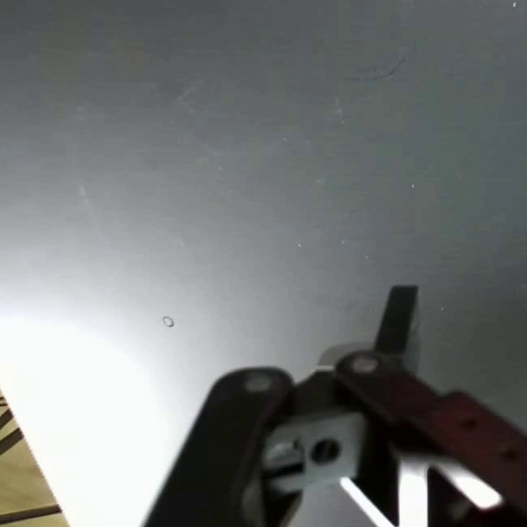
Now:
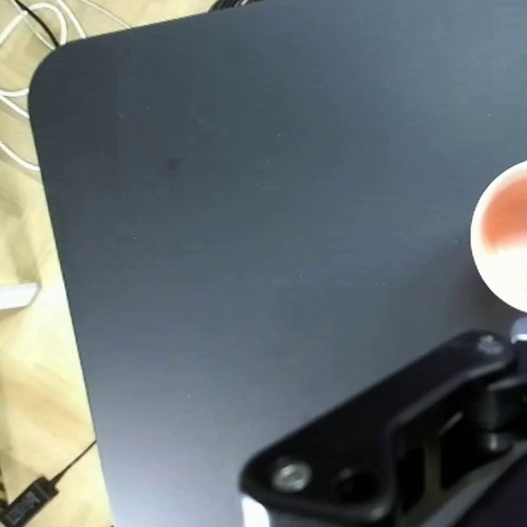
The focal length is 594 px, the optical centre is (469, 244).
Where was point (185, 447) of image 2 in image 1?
[4, 148]
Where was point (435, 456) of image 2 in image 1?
on the gripper
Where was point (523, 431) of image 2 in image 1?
on the gripper
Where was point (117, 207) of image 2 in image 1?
out of view
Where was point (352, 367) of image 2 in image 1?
[226, 6]
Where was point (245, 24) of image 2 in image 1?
out of view
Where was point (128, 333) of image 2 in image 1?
out of view
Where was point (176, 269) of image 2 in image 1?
out of view
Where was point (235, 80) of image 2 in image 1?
out of view
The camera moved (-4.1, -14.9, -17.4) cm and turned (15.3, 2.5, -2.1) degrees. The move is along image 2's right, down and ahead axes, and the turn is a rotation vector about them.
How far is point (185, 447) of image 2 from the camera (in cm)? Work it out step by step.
Same point in image 1: (4, 148)
Lens distortion: small
Without the rotation = (4, 148) rotated by (-15.3, -2.5, 2.1) degrees = (-33, 289)
Disparity in x = -33 - 185 = -218 px
Pixels from centre = -33 - 469 = -502 px
Depth = (focal length * move right - pixels from centre * move ahead) / disparity = (594 * (-4.1) - (-502) * (-17.4)) / (-218) = (-2435.4 - 8734.8) / (-218) = -11170.2 / (-218) = 51.2 cm
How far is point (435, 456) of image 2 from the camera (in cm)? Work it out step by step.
Same point in image 1: it moves with the camera, so can't triangulate
Depth by eye ≈ 10.8 cm
